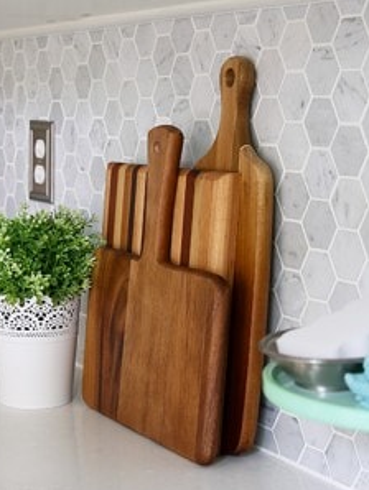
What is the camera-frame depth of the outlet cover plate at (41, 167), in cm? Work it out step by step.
Opposite edges: (41, 120), (41, 203)
True size across the line of sight ≈ 13.2 cm
Size in pixels = 203 - 120 = 83 px
Focal length ≈ 1160 px
Distance from the camera = focal length · true size / size in pixels = 1160 · 13.2 / 83 = 184.5 cm
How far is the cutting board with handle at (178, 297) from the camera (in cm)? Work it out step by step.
Opposite edges: (181, 132), (157, 444)
True size across the line of sight ≈ 35.2 cm
Size in pixels = √((181 - 157)² + (444 - 132)²) = 313 px
Distance from the camera = focal length · true size / size in pixels = 1160 · 35.2 / 313 = 130.5 cm
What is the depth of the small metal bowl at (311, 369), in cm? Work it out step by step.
Opposite edges: (267, 336), (358, 372)
True size across the line of sight ≈ 7.7 cm
Size in pixels = √((358 - 267)² + (372 - 336)²) = 98 px
Distance from the camera = focal length · true size / size in pixels = 1160 · 7.7 / 98 = 91.1 cm
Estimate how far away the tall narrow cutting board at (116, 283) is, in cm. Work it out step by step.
Opposite edges: (144, 167), (107, 417)
True size across the line of sight ≈ 30.8 cm
Size in pixels = √((144 - 107)² + (417 - 167)²) = 253 px
Distance from the camera = focal length · true size / size in pixels = 1160 · 30.8 / 253 = 141.2 cm
